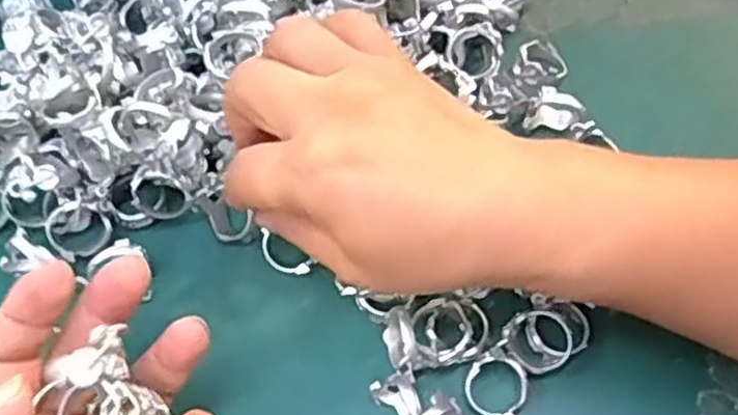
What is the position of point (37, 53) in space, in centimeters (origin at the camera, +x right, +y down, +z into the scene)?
(-14.9, -6.9, 35.0)

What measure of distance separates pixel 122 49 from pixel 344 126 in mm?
166

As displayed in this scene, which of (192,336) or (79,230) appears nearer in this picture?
(192,336)

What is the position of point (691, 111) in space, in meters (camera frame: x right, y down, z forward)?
(0.159, -0.047, 0.379)

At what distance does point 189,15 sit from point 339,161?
0.530ft

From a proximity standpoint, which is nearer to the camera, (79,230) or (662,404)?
(662,404)

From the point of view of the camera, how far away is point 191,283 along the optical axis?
0.336m

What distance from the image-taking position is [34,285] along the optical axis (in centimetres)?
24.4

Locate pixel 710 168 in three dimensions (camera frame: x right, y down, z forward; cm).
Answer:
(12.0, -1.3, 27.0)

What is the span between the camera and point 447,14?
0.374 m

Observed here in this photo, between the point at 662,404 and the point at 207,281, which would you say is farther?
the point at 207,281

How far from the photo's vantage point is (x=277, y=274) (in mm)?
332

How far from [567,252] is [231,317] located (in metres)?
0.149

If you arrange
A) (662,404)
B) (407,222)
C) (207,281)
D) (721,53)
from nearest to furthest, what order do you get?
(407,222) < (662,404) < (207,281) < (721,53)

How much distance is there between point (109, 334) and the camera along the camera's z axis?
0.243 m

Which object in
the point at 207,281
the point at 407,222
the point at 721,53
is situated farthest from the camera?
the point at 721,53

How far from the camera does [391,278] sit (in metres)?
0.261

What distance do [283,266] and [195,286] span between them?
0.131 feet

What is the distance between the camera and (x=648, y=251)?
24.6 centimetres

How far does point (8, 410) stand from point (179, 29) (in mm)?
206

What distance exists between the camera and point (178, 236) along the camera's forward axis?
34.5 centimetres

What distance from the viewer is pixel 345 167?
9.62 inches

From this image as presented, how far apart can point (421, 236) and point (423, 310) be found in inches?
2.93
